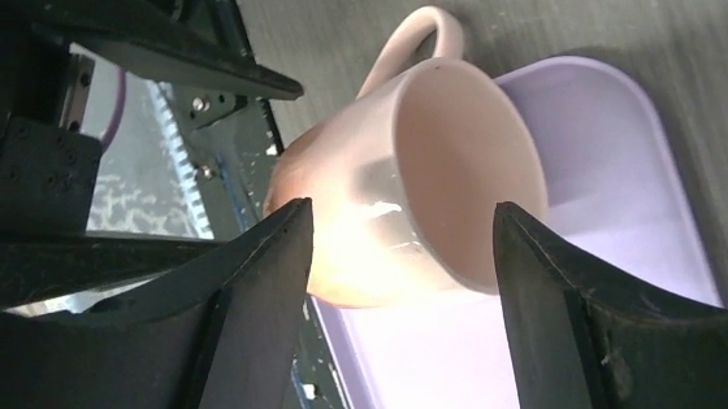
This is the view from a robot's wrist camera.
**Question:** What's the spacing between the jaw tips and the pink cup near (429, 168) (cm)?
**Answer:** 5.2

